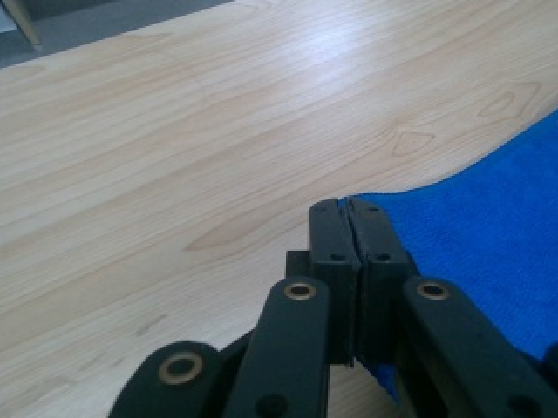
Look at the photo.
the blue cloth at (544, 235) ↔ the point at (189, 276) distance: 7.0 inches.
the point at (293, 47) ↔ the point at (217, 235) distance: 6.1 inches.
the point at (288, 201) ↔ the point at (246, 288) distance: 2.0 inches.
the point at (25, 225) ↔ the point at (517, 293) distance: 9.4 inches.
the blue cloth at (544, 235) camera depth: 7.2 inches.
